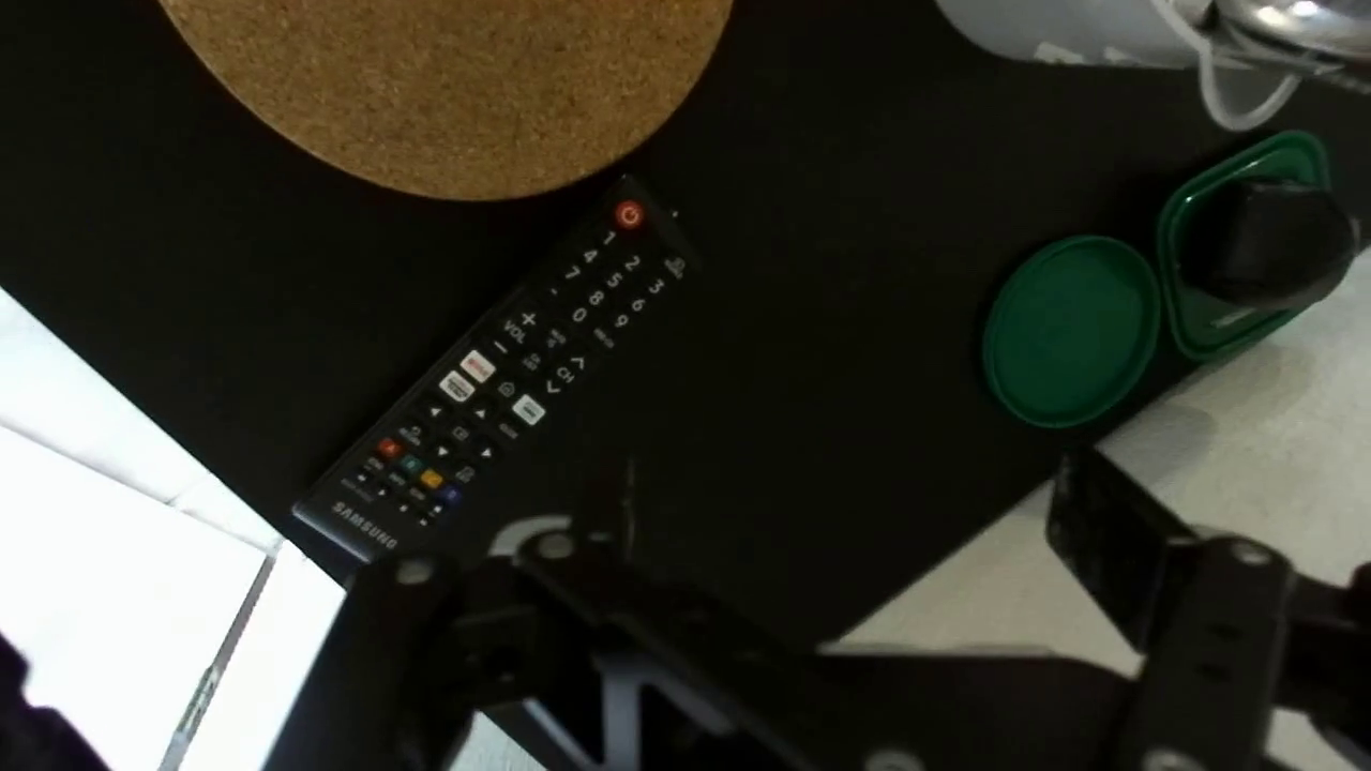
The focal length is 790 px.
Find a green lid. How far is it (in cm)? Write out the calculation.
Pixel: (1073, 324)
Opposite edges: (1002, 402), (1143, 260)
Size in the image = sqrt((1143 - 1002)^2 + (402 - 260)^2) = 200 px
Physical size ≈ 8.6 cm
Depth = focal length * physical size / size in the image = 790 * 8.6 / 200 = 34.0 cm
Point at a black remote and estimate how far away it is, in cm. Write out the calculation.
Pixel: (483, 399)
Opposite edges: (341, 546), (671, 215)
Size in the image = sqrt((671 - 341)^2 + (546 - 215)^2) = 467 px
Physical size ≈ 16.7 cm
Depth = focal length * physical size / size in the image = 790 * 16.7 / 467 = 28.3 cm
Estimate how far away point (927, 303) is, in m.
0.326
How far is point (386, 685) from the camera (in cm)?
8.6
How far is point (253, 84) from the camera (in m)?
0.240
